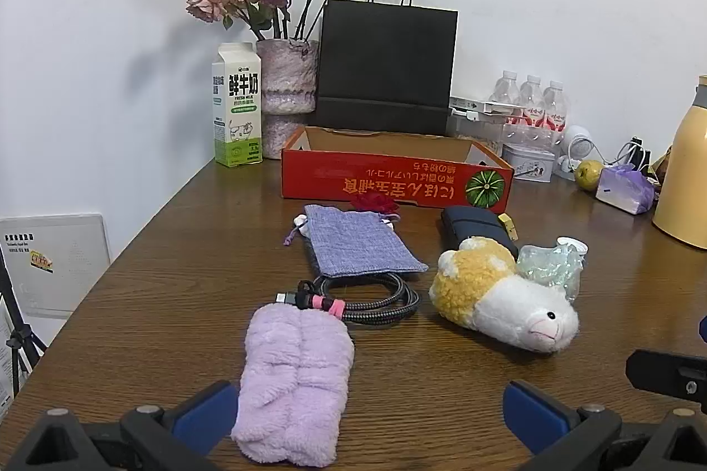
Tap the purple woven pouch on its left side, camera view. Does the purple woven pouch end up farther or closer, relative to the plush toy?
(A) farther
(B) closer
(B)

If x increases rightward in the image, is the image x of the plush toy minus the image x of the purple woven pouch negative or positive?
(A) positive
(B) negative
(A)

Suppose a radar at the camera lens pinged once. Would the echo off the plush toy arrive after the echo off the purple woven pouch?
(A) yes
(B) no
(B)

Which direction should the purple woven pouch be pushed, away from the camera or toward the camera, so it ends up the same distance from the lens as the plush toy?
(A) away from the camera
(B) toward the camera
(B)

